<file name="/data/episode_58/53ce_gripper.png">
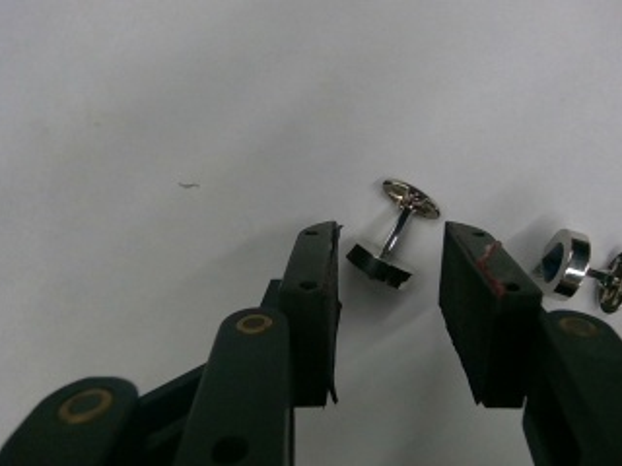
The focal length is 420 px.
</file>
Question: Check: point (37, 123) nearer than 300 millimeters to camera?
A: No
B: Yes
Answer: B: Yes

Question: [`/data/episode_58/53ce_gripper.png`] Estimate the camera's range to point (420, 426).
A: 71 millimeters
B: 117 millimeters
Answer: B: 117 millimeters

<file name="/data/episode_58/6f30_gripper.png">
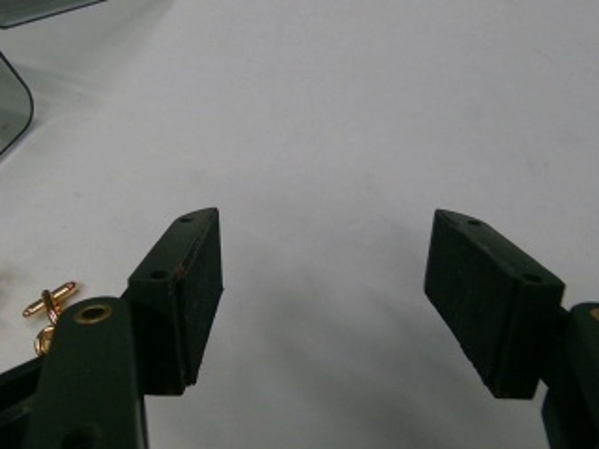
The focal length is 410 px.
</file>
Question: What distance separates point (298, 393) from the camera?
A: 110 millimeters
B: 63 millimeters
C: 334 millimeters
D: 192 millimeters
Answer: A: 110 millimeters

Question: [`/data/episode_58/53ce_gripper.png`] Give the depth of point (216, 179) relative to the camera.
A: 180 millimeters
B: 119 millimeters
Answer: B: 119 millimeters

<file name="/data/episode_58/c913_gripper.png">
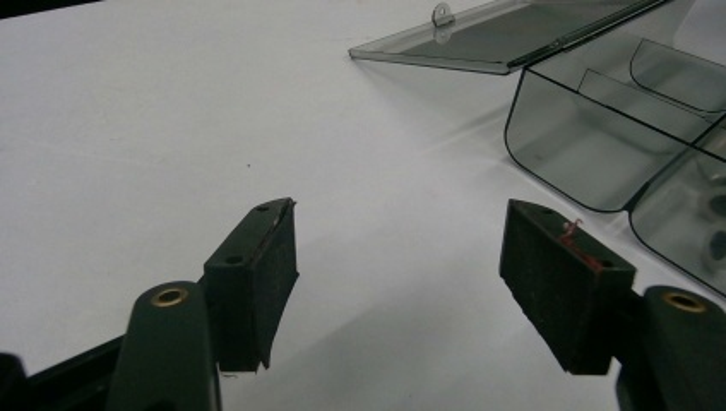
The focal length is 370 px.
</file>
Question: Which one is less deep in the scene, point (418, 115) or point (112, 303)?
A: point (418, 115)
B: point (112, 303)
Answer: B: point (112, 303)

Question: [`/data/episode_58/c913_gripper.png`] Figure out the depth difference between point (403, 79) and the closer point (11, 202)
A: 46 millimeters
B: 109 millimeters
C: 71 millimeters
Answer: C: 71 millimeters

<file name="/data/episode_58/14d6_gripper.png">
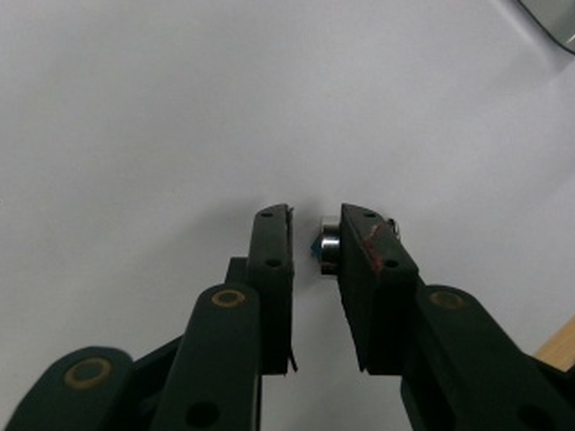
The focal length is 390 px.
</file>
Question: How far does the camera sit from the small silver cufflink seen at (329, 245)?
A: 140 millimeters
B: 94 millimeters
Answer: B: 94 millimeters

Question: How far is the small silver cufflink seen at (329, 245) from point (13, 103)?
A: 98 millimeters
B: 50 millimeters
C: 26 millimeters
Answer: A: 98 millimeters

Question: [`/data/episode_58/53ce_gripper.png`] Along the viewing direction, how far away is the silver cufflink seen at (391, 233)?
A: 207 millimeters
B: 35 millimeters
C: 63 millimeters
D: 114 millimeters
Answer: D: 114 millimeters

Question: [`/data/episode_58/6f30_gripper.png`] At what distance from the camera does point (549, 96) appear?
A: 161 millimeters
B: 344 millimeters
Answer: A: 161 millimeters

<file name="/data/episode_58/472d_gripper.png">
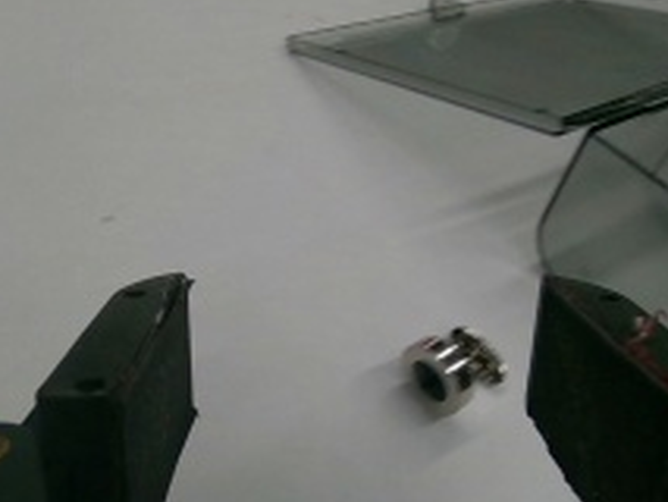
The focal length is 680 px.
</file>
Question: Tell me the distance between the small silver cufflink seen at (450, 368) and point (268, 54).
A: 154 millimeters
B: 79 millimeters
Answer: A: 154 millimeters

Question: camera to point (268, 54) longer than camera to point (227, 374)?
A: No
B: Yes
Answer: B: Yes

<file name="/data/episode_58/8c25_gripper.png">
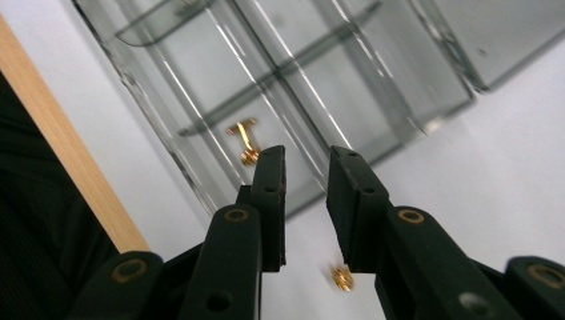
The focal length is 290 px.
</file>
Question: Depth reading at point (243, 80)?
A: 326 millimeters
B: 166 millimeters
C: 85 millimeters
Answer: B: 166 millimeters

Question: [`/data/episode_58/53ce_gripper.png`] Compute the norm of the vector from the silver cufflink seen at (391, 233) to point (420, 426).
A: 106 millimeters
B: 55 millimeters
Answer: B: 55 millimeters

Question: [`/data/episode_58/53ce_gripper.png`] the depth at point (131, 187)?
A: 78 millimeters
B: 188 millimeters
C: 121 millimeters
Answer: C: 121 millimeters

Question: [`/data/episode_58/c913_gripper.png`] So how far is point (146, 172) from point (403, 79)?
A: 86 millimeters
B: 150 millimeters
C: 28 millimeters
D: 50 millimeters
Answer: B: 150 millimeters

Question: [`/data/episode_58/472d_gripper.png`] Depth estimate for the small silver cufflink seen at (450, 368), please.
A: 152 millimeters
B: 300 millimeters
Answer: A: 152 millimeters

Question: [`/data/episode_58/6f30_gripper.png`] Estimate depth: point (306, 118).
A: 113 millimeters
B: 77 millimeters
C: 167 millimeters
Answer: C: 167 millimeters

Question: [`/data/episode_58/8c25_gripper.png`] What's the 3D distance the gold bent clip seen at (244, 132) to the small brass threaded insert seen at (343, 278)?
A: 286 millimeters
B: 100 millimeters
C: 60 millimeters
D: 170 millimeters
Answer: B: 100 millimeters

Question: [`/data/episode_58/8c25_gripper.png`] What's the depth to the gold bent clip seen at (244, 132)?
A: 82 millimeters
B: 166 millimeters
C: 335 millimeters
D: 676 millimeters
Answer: B: 166 millimeters

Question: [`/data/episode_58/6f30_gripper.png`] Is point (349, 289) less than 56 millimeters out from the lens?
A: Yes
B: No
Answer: B: No

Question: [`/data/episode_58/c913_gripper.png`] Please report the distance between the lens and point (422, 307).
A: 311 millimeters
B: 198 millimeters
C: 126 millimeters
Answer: C: 126 millimeters

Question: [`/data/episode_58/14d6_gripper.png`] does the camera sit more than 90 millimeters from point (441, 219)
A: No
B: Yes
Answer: B: Yes

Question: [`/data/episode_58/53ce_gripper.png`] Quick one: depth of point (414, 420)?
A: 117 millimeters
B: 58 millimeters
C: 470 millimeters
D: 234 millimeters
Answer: A: 117 millimeters

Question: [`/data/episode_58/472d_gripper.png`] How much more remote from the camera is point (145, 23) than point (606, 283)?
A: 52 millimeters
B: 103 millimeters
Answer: A: 52 millimeters

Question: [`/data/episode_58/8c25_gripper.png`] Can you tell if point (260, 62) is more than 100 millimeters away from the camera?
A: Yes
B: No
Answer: A: Yes

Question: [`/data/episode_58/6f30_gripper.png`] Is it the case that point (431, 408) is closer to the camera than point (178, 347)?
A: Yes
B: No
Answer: B: No

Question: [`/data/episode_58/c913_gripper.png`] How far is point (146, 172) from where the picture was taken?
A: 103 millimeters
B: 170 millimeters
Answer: B: 170 millimeters

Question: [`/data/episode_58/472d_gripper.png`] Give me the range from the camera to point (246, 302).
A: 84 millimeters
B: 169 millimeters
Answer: B: 169 millimeters

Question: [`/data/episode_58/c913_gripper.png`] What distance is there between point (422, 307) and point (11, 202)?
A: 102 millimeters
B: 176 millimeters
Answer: B: 176 millimeters

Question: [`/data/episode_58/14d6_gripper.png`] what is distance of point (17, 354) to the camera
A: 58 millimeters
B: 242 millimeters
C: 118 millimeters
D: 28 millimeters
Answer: C: 118 millimeters

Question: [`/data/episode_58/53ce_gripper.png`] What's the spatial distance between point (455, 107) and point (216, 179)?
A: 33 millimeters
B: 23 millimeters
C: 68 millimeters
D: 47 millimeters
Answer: C: 68 millimeters

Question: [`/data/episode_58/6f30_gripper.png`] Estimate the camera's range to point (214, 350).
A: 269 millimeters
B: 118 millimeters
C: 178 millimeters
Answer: B: 118 millimeters

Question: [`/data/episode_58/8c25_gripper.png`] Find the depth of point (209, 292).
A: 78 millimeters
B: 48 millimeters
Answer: B: 48 millimeters

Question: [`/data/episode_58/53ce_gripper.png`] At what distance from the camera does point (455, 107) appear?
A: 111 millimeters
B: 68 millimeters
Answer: A: 111 millimeters

